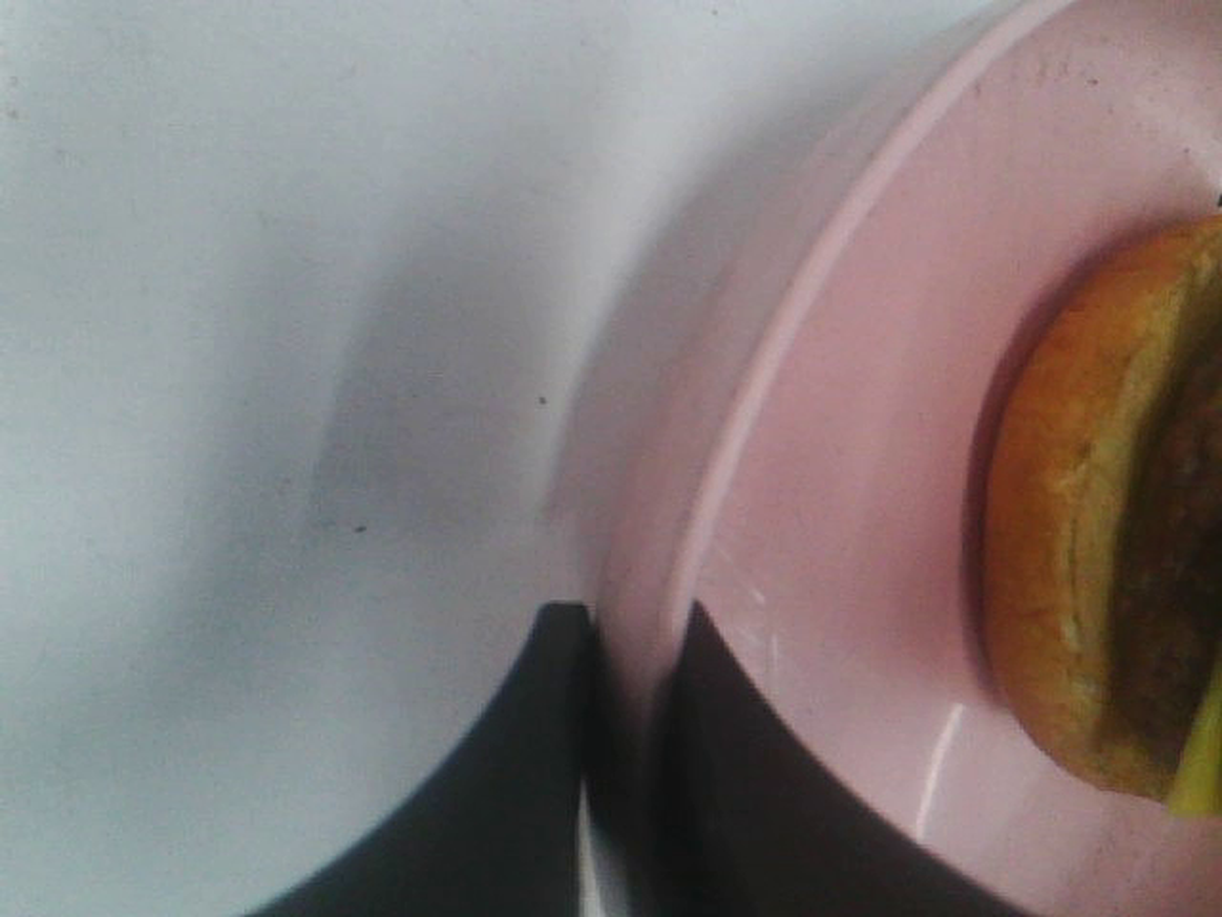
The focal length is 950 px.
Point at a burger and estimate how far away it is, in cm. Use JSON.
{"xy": [1108, 535], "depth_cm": 14.5}
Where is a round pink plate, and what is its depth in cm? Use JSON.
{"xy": [821, 574], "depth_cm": 14.4}
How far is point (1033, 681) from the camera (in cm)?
15.4
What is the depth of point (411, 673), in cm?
14.6
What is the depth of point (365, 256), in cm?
13.6
